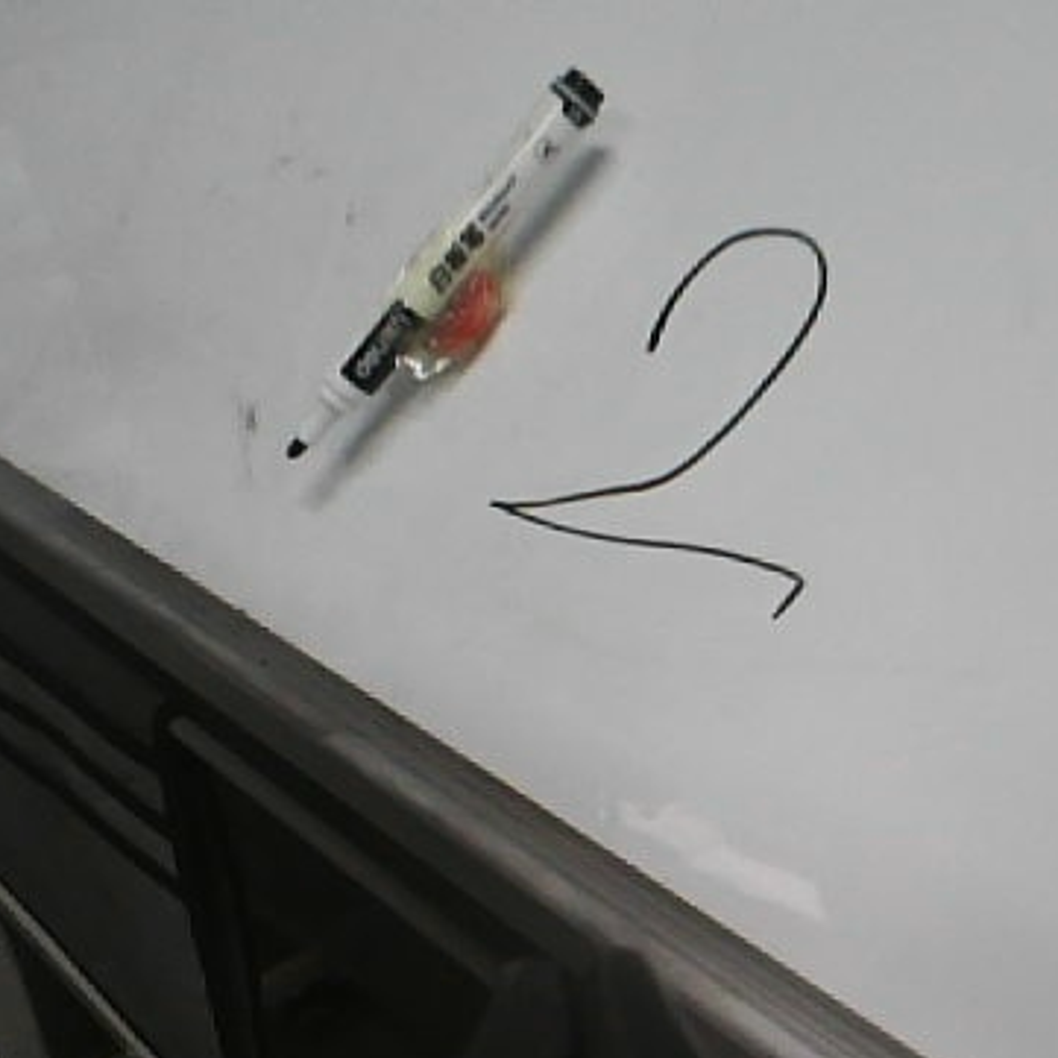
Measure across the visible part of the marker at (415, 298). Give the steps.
Real span ≈ 13.9 cm
Opposite edges: (289, 456), (588, 84)
Span in pixels = sqrt((588 - 289)^2 + (456 - 84)^2) = 477 px
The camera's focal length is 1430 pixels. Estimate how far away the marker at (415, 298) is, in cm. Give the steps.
Depth = focal length * real span / span in pixels = 1430 * 13.9 / 477 = 41.7 cm
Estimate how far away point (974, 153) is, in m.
0.342
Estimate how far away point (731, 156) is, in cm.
38.8
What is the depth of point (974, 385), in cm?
32.4
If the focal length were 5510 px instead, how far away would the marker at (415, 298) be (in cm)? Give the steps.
Depth = focal length * real span / span in pixels = 5510 * 13.9 / 477 = 160.6 cm
